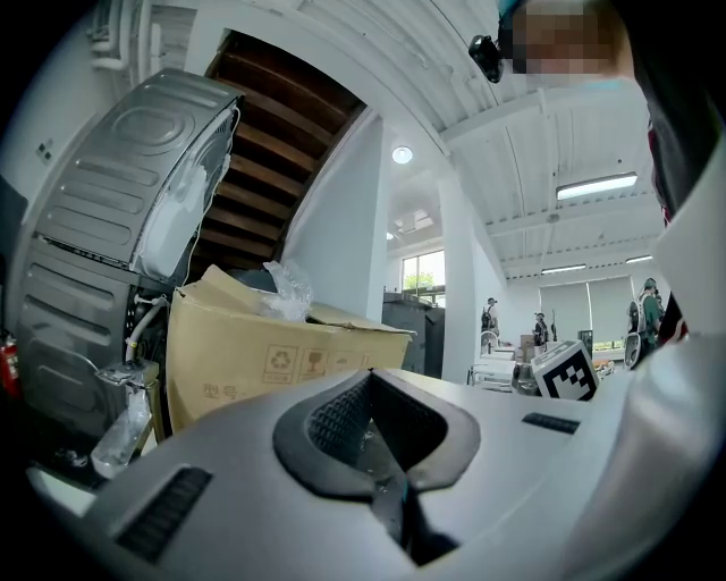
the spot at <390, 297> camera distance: 3 ft
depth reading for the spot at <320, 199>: 5 ft
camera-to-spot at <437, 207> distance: 8 ft
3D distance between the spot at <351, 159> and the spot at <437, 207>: 5 ft
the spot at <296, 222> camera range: 6 ft
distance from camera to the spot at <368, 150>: 4 ft
